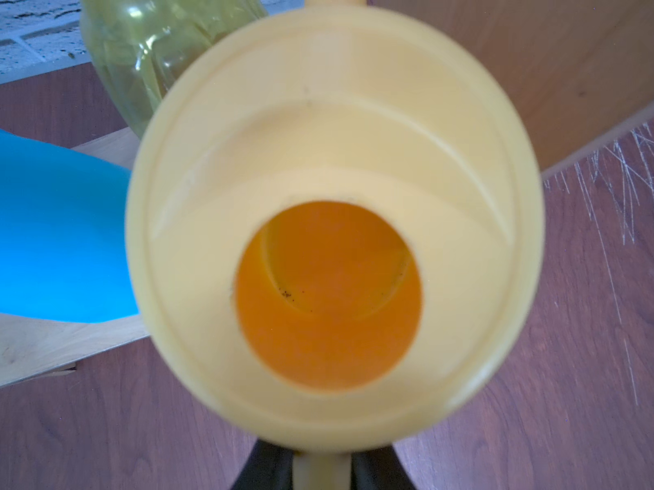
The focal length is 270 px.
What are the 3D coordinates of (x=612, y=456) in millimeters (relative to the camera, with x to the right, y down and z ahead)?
(222, 154, 219)

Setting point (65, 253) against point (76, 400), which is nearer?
point (65, 253)

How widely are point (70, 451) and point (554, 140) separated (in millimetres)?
409

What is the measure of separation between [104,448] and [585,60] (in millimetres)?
391

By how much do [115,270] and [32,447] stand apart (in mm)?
270

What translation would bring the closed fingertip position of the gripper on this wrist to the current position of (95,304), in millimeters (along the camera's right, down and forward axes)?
(-120, -21, 46)

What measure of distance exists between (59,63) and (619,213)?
64.2 centimetres

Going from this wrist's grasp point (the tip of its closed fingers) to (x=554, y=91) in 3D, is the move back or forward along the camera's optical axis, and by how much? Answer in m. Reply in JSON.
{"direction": "back", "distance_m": 0.024}

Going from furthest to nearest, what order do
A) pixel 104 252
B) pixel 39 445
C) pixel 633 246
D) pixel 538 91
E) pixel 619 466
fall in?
pixel 39 445
pixel 633 246
pixel 619 466
pixel 104 252
pixel 538 91

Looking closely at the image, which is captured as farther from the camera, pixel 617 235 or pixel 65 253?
pixel 617 235

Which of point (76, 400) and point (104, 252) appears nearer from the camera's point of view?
point (104, 252)

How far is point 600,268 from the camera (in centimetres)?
23.9

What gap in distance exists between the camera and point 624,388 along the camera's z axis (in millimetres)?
224

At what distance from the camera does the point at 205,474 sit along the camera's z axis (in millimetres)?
243

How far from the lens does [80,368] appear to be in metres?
0.27

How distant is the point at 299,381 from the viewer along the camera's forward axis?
0.237ft

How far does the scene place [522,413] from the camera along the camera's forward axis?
0.752 feet

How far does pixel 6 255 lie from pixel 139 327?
10.2cm

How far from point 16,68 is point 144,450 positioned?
18.07 inches

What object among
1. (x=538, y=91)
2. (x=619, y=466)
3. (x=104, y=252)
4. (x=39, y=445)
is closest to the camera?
(x=538, y=91)

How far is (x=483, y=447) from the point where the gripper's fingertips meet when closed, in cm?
21.2

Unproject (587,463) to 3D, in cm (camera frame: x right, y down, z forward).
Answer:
(20.4, 15.9, 22.0)

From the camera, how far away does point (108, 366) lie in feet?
0.88

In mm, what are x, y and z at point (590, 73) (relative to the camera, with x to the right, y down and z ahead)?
(60, -37, 63)

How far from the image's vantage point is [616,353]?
22.9 cm

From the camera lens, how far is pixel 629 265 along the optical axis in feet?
0.78

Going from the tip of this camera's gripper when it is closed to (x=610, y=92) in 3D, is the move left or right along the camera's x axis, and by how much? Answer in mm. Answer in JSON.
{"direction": "right", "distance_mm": 63}
